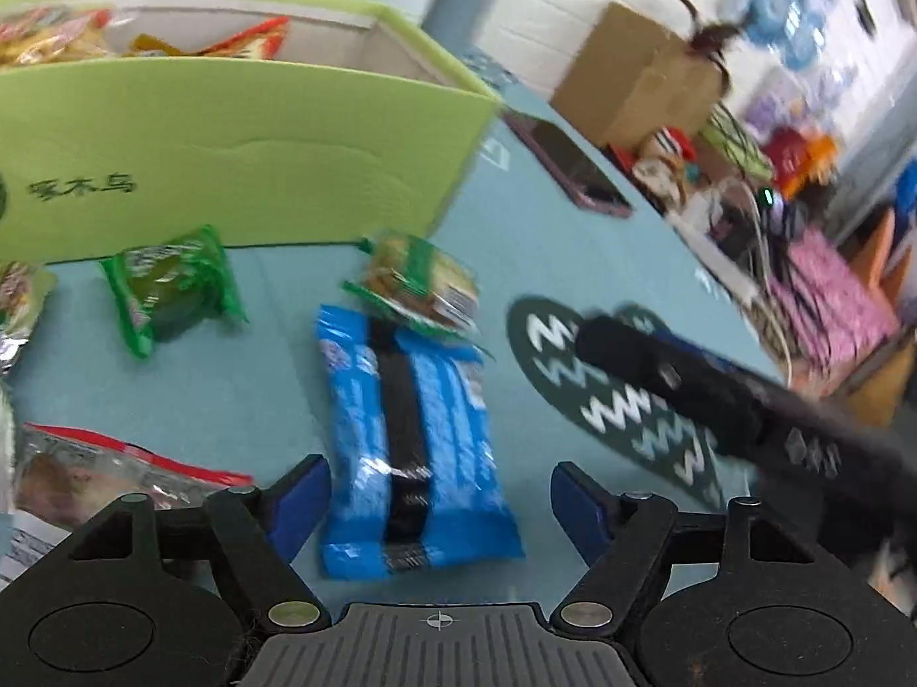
For the small green-wrapped biscuit pack at (419, 283), the width is 2 in.
Looking at the blue snack packet at (409, 443) and the small green-wrapped biscuit pack at (419, 283), the camera sits closer to the blue snack packet.
The distance between the camera and the teal tablecloth at (249, 389) comes out to 7 in.
The image puts the green cardboard box at (189, 156) at a depth of 6 in.
